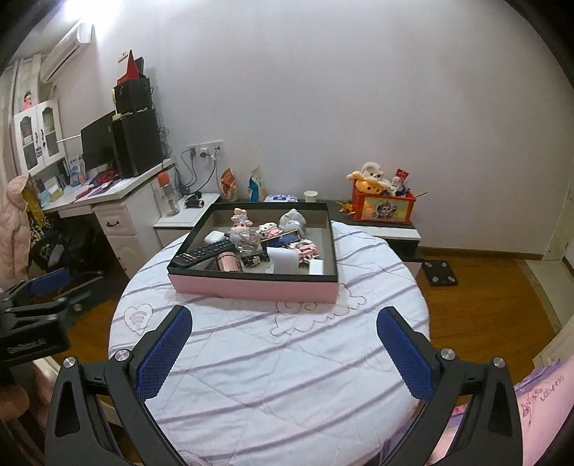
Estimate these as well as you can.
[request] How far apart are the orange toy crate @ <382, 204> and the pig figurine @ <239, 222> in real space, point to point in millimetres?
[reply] 855 millimeters.
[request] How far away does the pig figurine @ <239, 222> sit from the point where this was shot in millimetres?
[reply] 466 millimeters.
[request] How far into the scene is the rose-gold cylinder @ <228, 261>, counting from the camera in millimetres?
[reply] 363 millimeters.
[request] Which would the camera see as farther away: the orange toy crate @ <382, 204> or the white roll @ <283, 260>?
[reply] The orange toy crate.
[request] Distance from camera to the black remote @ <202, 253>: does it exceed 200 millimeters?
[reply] Yep.
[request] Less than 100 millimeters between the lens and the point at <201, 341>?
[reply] Nope.
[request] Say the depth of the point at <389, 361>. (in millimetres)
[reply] 244 millimeters.
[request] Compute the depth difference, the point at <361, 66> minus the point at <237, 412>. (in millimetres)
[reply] 628 millimeters.
